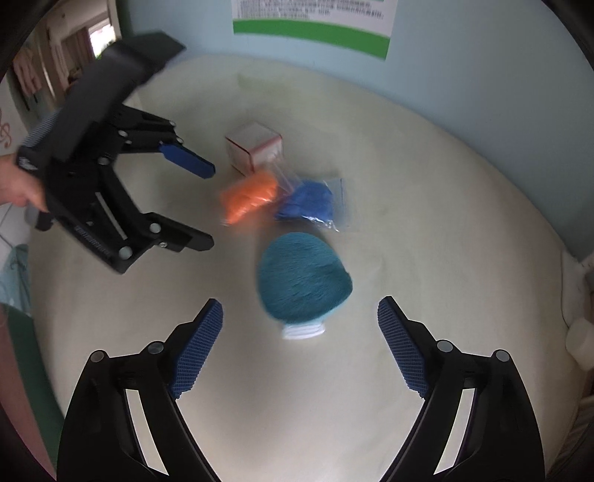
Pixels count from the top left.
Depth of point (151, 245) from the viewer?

About 10.9 centimetres.

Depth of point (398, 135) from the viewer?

About 27.5 centimetres.

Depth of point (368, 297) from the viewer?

About 16.3 centimetres.

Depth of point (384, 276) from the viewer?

About 17.2 centimetres.

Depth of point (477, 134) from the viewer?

About 26.8 centimetres.

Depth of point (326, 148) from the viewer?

About 24.7 centimetres.

